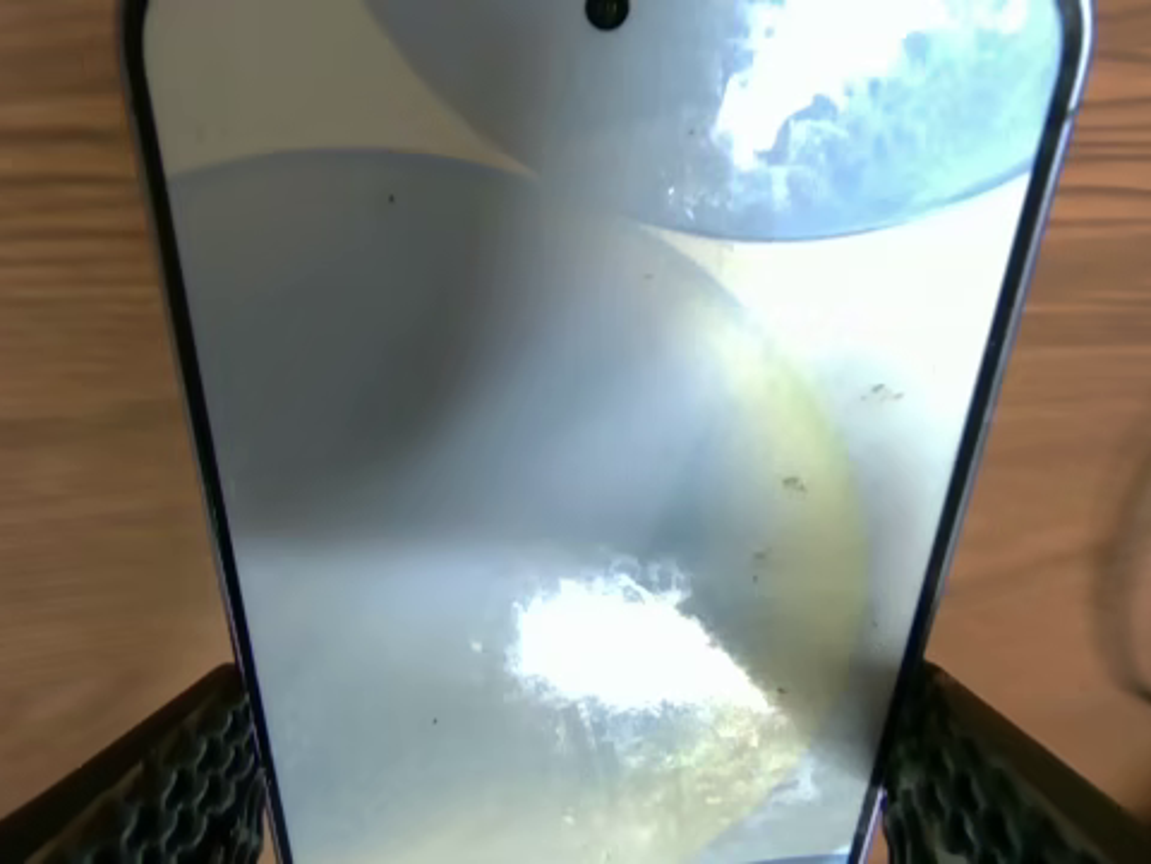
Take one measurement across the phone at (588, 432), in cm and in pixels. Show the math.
Physical size ≈ 7.9 cm
Endpoints: (193, 432), (984, 432)
Apparent size = 984 - 193 = 791 px
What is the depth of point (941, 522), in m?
0.081
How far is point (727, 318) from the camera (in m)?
0.073
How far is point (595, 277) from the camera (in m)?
0.072
